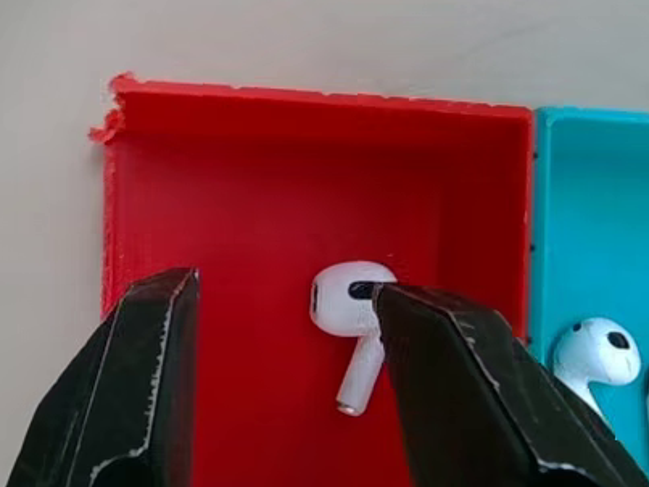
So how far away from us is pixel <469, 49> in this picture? 14.6 centimeters
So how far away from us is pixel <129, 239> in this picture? 12.3 centimeters
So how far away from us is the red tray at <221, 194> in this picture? 12.8 centimeters
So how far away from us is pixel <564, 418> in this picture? 6.7 centimeters
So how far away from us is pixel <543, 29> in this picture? 15.0 centimeters
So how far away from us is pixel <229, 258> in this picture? 12.8 centimeters
